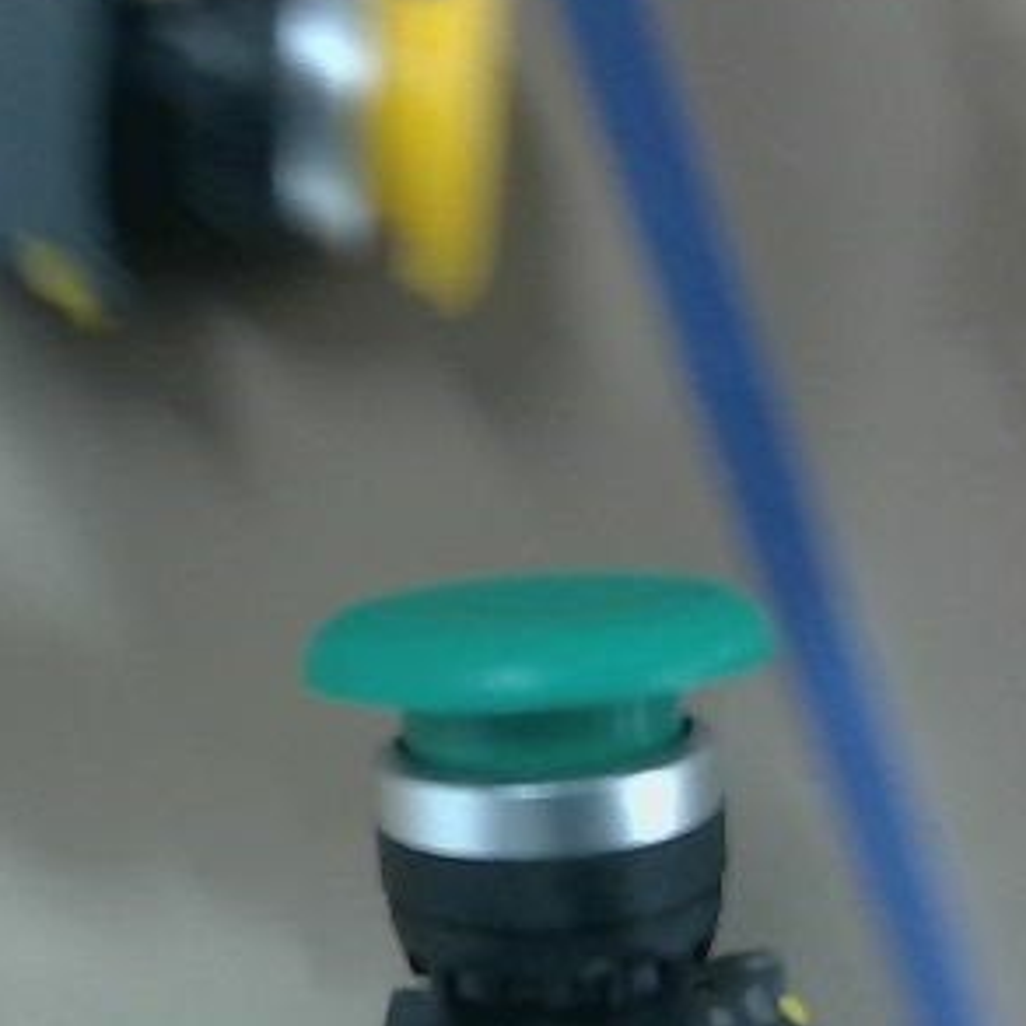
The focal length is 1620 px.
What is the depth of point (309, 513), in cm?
24.0
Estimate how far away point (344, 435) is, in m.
0.237
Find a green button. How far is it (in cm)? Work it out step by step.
Pixel: (520, 677)
Endpoints: (309, 677), (723, 677)
Span in pixels = 723 - 309 = 414 px
Physical span ~ 3.4 cm
Depth = focal length * physical span / span in pixels = 1620 * 3.4 / 414 = 13.3 cm
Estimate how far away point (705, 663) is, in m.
0.132
